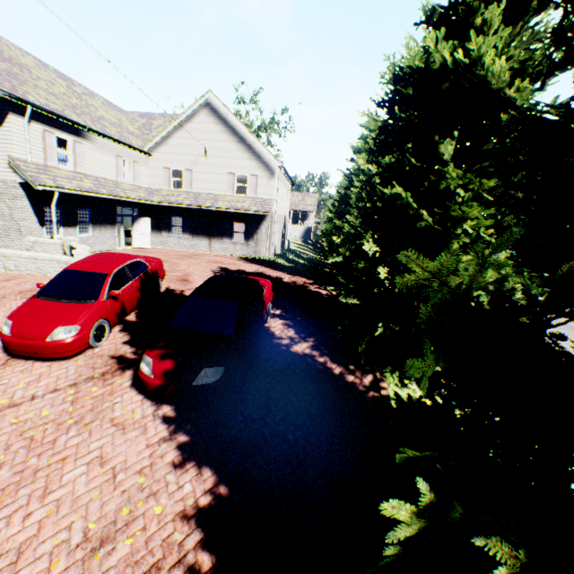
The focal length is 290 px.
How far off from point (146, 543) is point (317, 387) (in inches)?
154

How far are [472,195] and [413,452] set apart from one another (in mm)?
6359

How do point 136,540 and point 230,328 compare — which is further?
point 230,328

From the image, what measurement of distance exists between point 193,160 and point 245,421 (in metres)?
21.0

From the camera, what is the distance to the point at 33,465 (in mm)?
4426

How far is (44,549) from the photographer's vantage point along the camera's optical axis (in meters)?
3.49

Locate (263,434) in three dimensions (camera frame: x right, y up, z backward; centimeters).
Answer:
(-44, -270, -525)

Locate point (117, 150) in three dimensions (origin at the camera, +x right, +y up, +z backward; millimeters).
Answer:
(-10983, 8839, -18547)

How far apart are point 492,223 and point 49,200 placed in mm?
18503

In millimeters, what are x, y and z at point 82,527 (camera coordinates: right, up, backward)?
(-2658, -3124, -3723)

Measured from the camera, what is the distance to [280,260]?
21938 mm

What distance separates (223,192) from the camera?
2169 centimetres

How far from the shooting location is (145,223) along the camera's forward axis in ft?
69.6

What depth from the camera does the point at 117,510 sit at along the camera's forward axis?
155 inches

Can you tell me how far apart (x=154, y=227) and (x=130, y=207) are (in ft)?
8.57

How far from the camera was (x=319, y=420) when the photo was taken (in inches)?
223

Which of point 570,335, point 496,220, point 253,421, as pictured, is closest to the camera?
point 253,421

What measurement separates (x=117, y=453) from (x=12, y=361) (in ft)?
13.4

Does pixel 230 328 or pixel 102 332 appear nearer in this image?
pixel 230 328

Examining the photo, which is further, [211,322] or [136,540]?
[211,322]

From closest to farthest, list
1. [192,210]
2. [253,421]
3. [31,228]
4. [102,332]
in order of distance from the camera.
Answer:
[253,421] < [102,332] < [31,228] < [192,210]

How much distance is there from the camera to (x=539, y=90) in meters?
3.19

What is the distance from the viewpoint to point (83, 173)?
635 inches
